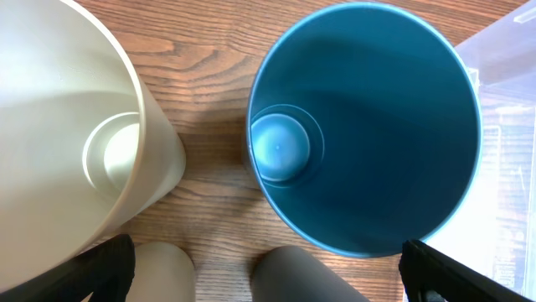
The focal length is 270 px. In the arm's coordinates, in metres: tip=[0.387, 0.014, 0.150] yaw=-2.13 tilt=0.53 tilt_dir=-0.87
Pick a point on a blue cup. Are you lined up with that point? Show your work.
Blue cup: at (363, 129)
Going straight down, the gripper lands at: (238, 196)
Gap right in the picture ≈ 0.071 m
Gap up in the picture ≈ 0.052 m
Picture right, in the arm's axes = (cos(yaw), sin(yaw)) = (cos(-2.13), sin(-2.13)) = (-0.531, -0.848)
Picture up, in the arm's axes = (-sin(yaw), cos(yaw)) = (0.848, -0.531)
Move = gap right × picture right + gap up × picture up = 0.071 × (-0.531, -0.848) + 0.052 × (0.848, -0.531) = (0.006, -0.088) m
Target = tip + move = (0.387, 0.014) + (0.006, -0.088) = (0.393, -0.074) m
Length of the move = √(0.006² + (-0.088)²) = 0.088 m
Lined up (within 0.02 m)? 0.088 ≥ 0.02, so no
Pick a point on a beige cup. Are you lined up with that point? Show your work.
Beige cup: at (92, 150)
Going straight down, the gripper lands at: (238, 196)
Gap right in the picture ≈ -0.109 m
Gap up in the picture ≈ 0.039 m
Picture right, in the arm's axes = (cos(yaw), sin(yaw)) = (cos(-2.13), sin(-2.13)) = (-0.531, -0.848)
Picture up, in the arm's axes = (-sin(yaw), cos(yaw)) = (0.848, -0.531)
Move = gap right × picture right + gap up × picture up = -0.109 × (-0.531, -0.848) + 0.039 × (0.848, -0.531) = (0.091, 0.072) m
Target = tip + move = (0.387, 0.014) + (0.091, 0.072) = (0.478, 0.086) m
Length of the move = √(0.091² + 0.072²) = 0.116 m
Lined up (within 0.02 m)? 0.116 ≥ 0.02, so no
